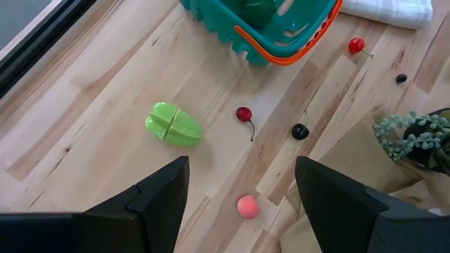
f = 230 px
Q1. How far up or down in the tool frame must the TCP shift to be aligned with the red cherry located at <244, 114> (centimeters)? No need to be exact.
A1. down by 4

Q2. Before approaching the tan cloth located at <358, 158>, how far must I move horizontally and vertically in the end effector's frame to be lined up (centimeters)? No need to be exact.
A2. right by 21 and down by 12

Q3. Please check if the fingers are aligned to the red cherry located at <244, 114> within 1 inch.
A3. No

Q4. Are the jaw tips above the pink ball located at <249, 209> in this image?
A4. Yes

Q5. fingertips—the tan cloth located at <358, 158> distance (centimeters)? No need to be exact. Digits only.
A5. 34

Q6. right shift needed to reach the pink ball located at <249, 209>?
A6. Yes

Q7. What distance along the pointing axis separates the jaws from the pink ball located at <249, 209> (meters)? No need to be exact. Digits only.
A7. 0.16

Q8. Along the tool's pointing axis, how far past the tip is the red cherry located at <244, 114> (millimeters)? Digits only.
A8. 235

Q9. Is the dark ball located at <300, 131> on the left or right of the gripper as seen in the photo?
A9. right

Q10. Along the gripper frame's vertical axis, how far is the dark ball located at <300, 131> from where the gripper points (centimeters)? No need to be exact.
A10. down by 7

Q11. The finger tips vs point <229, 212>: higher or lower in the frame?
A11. Higher

